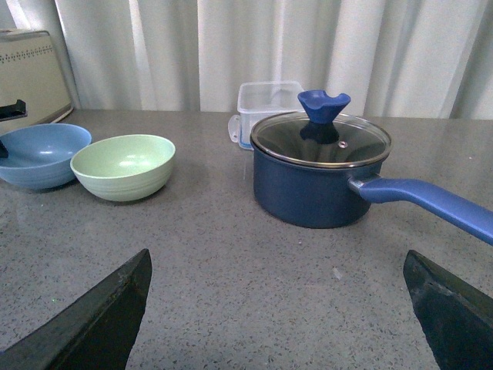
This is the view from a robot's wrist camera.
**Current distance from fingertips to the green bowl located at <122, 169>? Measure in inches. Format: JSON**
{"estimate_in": 16.7}

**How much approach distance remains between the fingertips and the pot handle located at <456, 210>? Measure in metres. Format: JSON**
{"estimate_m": 0.123}

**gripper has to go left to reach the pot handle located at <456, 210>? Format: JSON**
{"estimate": false}

